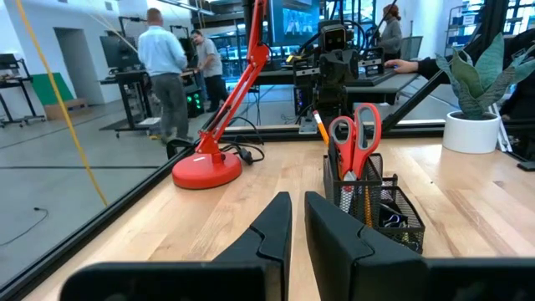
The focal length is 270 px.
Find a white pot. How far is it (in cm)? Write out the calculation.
Location: (472, 132)
Edge pixels: (472, 118), (472, 153)
Apparent size = 153 − 118 = 35 px
Real size ≈ 7.6 cm
Distance from the camera = focal length × real size / apparent size = 270 × 7.6 / 35 = 58.6 cm
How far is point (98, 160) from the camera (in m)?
3.16
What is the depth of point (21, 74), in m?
4.93
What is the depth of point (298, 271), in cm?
31.2
